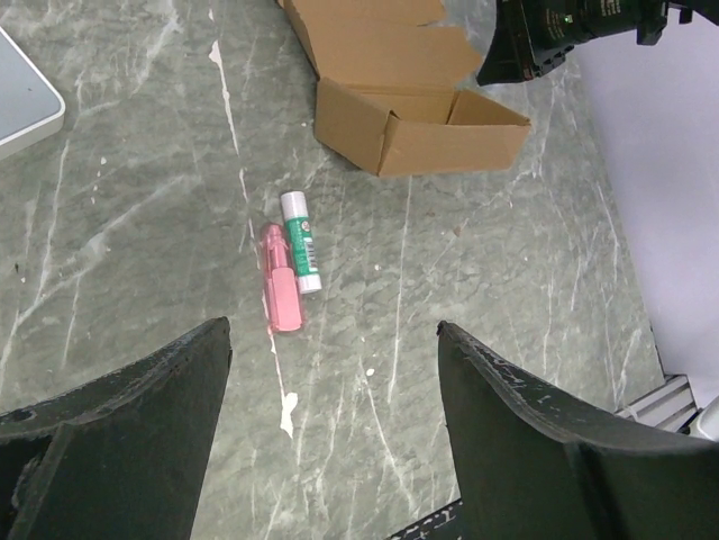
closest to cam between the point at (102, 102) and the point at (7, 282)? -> The point at (7, 282)
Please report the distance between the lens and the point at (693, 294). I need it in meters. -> 0.723 m
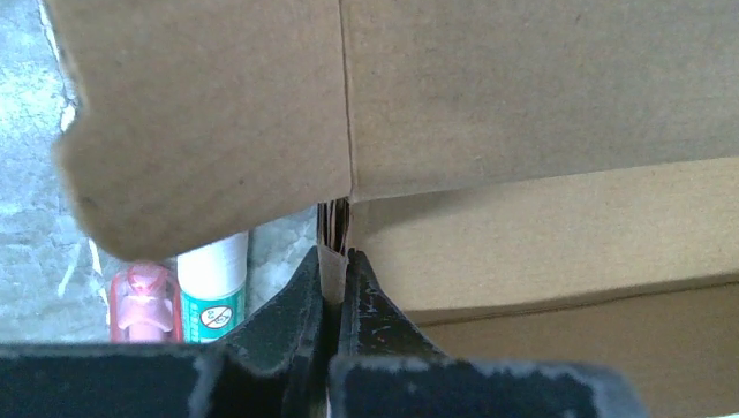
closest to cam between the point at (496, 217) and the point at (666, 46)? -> The point at (666, 46)
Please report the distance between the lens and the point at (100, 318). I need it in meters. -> 0.169 m
